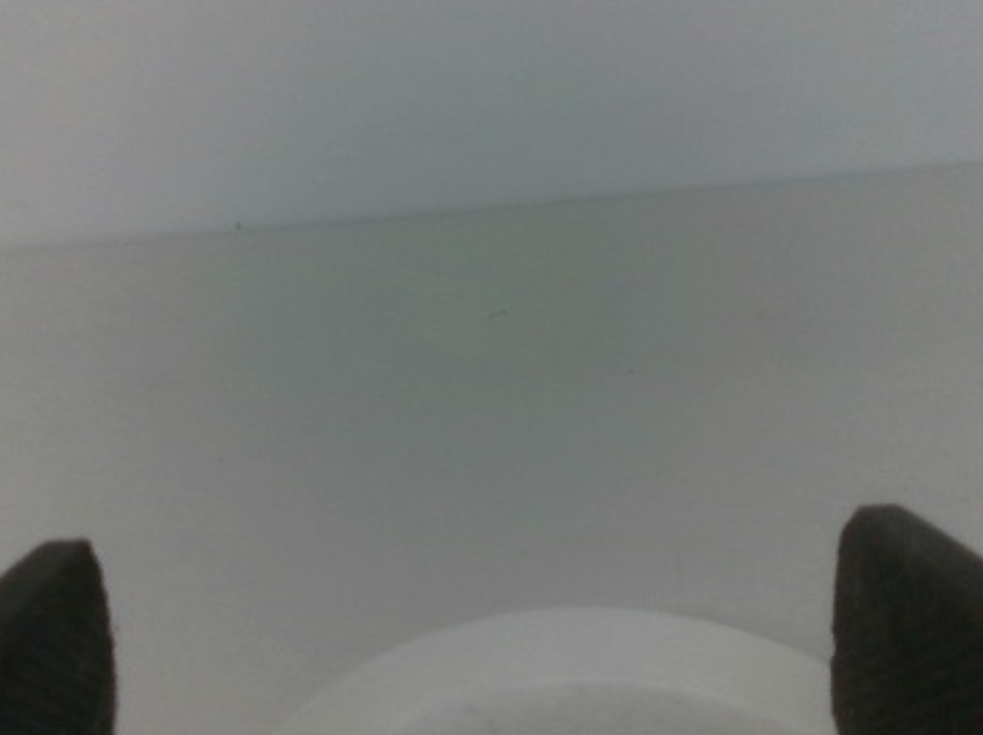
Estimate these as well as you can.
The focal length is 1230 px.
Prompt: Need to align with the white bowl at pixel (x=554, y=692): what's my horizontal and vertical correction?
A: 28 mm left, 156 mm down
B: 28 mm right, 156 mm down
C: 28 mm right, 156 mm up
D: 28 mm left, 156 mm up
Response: B

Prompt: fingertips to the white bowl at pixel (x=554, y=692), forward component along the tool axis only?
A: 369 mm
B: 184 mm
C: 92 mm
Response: B

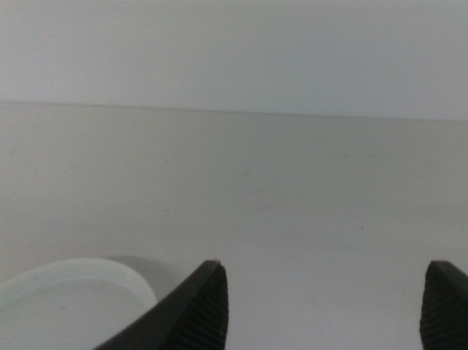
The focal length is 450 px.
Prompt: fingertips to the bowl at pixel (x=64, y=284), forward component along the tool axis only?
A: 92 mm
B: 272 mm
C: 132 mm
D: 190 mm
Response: B

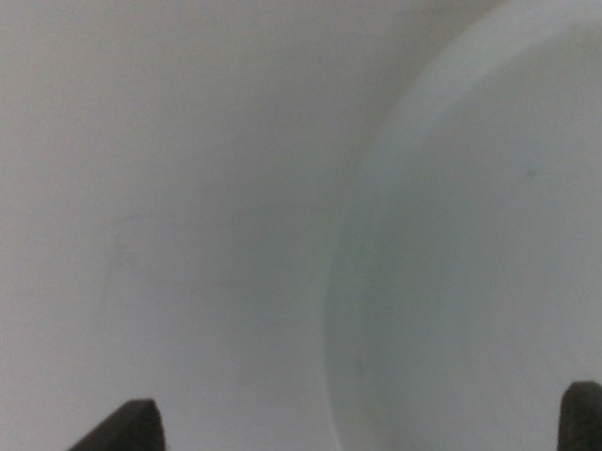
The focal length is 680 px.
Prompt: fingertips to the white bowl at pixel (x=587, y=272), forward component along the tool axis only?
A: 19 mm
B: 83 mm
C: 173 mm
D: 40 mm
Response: B

